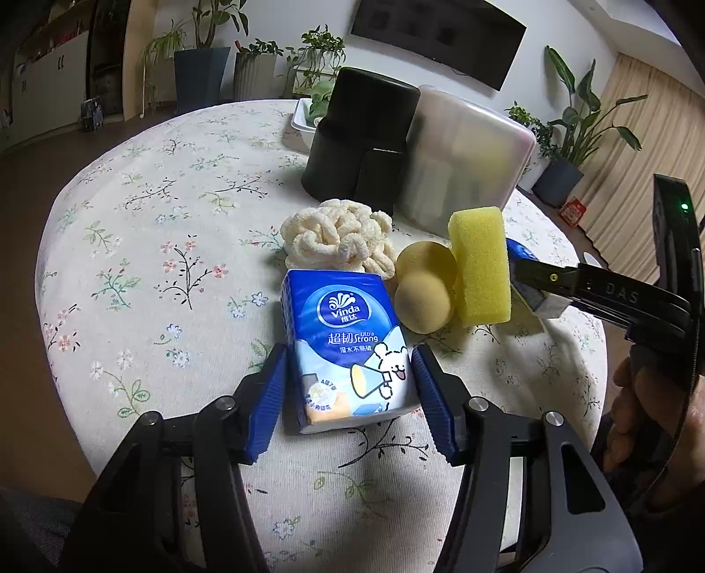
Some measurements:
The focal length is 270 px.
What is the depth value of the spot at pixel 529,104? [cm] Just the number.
170.3

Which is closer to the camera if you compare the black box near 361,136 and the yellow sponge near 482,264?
yellow sponge

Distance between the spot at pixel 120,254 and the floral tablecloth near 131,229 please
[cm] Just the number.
2.5

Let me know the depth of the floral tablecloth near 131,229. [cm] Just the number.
14.8

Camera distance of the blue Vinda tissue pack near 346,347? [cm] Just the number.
10.7

